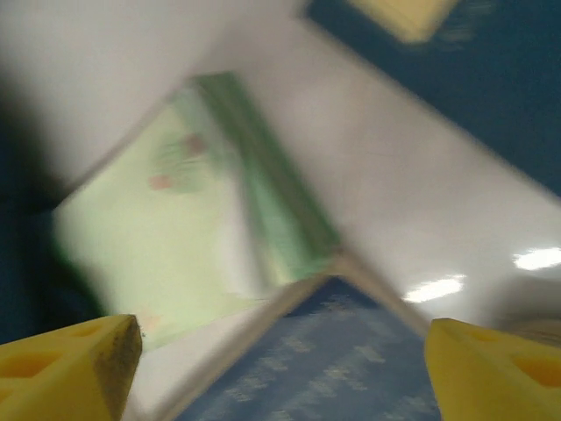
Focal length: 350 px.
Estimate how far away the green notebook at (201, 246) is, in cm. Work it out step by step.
Real span ≈ 9.5 cm
Edge pixels: (132, 137), (241, 310)
Apparent span = √((241 - 132)² + (310 - 137)²) = 204 px
Depth = focal length × real span / apparent span = 350 × 9.5 / 204 = 16.3 cm
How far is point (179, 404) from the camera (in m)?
0.209
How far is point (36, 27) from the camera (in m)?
0.172
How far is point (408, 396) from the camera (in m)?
0.154
